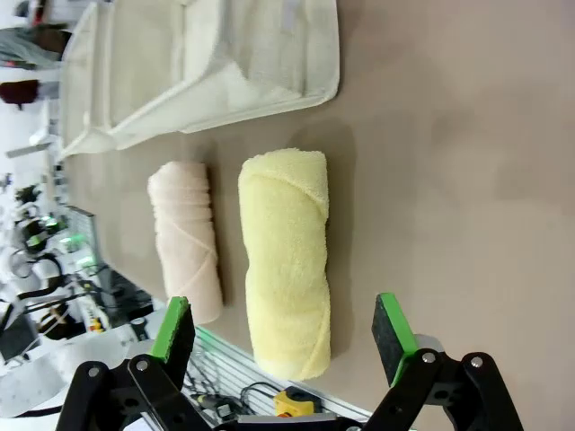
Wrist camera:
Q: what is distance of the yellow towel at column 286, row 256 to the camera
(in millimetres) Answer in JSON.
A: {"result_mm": 266}
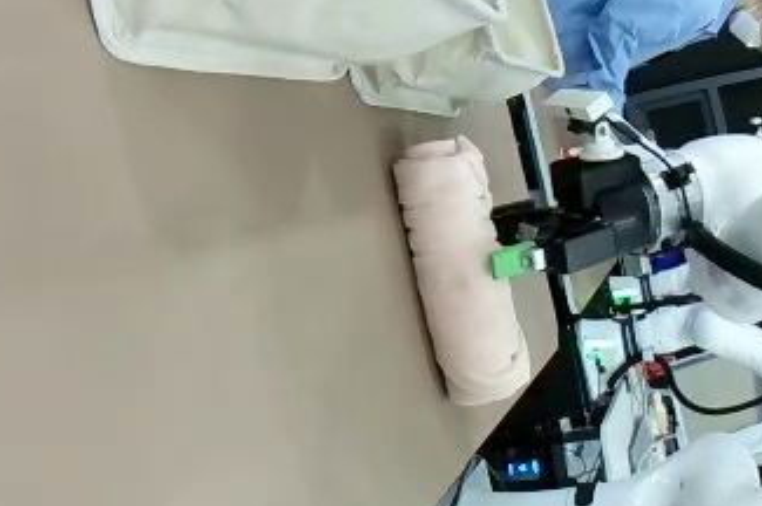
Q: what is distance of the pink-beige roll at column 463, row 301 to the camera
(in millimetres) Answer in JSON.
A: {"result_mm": 665}
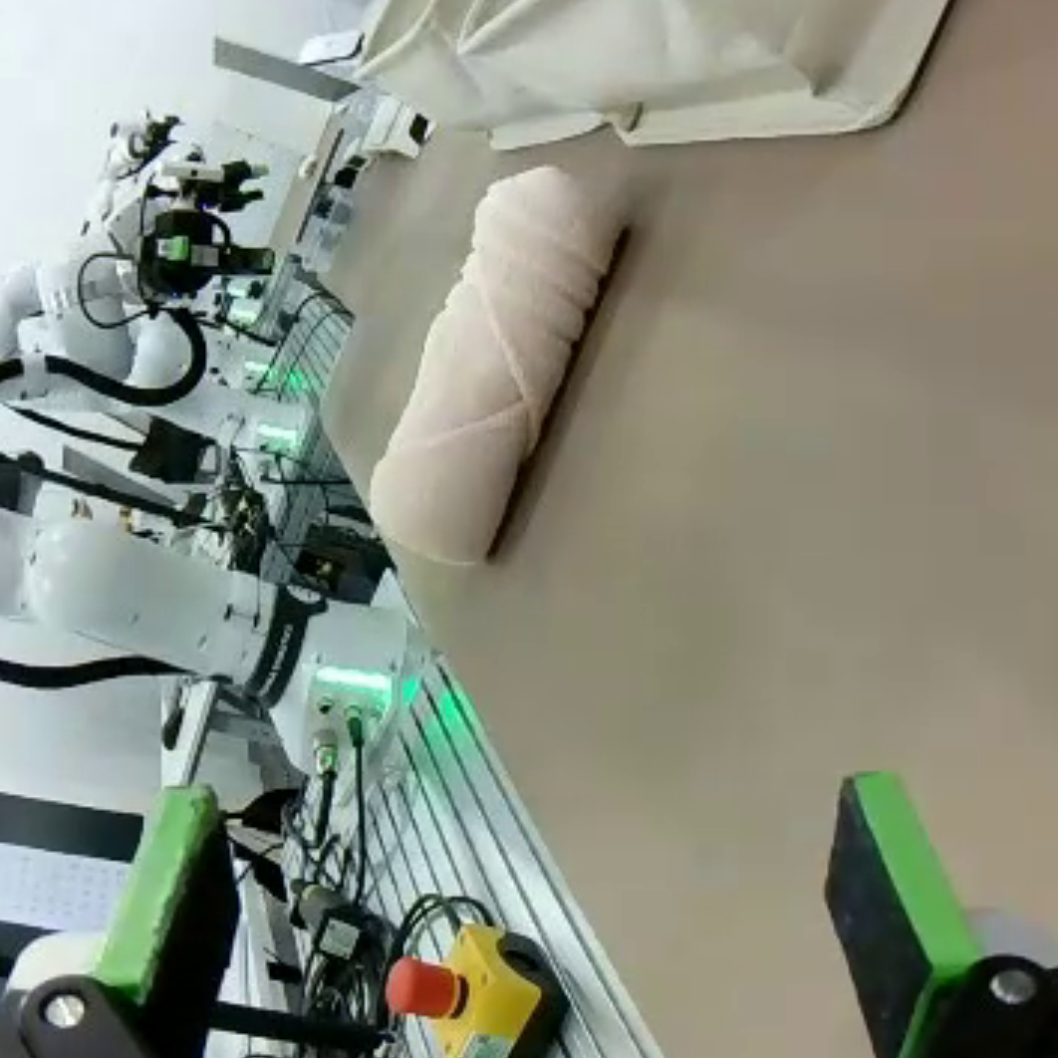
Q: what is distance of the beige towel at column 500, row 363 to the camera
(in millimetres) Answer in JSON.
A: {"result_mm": 555}
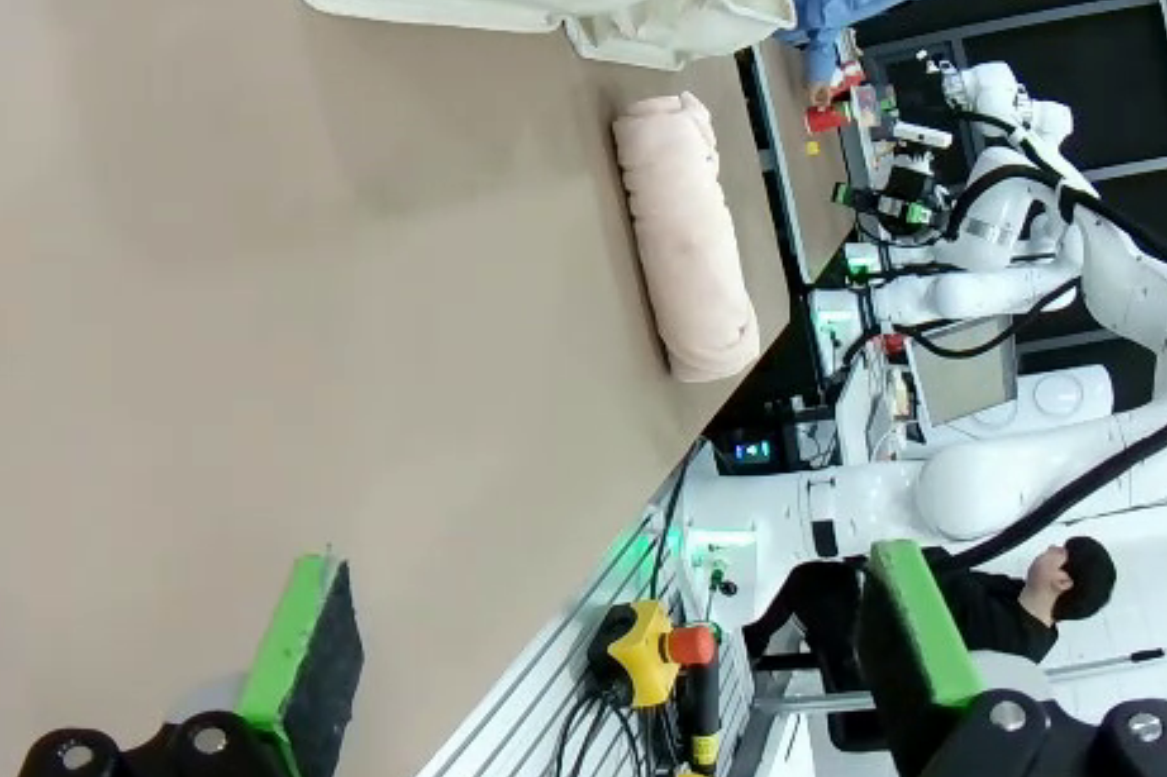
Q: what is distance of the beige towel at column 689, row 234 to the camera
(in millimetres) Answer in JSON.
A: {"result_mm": 663}
